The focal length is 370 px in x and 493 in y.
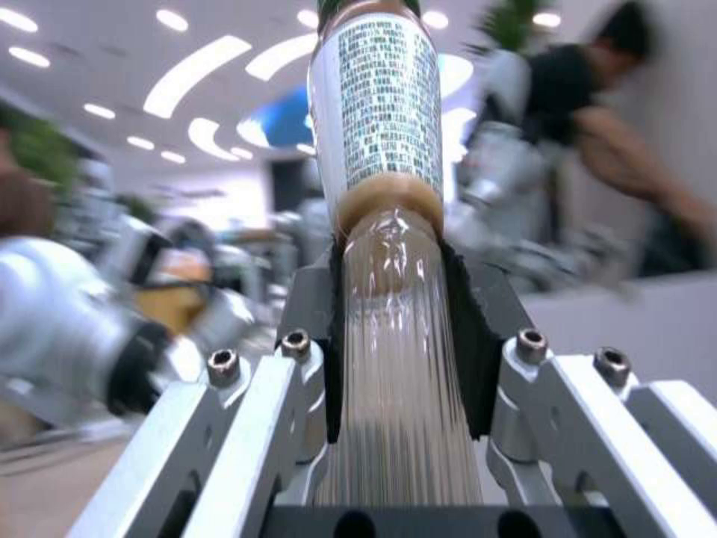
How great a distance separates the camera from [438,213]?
121 millimetres

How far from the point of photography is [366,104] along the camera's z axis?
0.121m

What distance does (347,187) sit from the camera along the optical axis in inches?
4.75

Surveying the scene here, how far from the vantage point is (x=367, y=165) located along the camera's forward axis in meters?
0.118

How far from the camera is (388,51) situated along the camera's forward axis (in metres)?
0.123

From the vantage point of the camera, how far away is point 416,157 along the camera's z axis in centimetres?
11.9

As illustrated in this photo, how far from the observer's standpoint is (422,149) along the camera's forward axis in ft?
0.397

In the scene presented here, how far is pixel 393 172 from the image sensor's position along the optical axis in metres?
0.116

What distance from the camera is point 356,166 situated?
0.119m
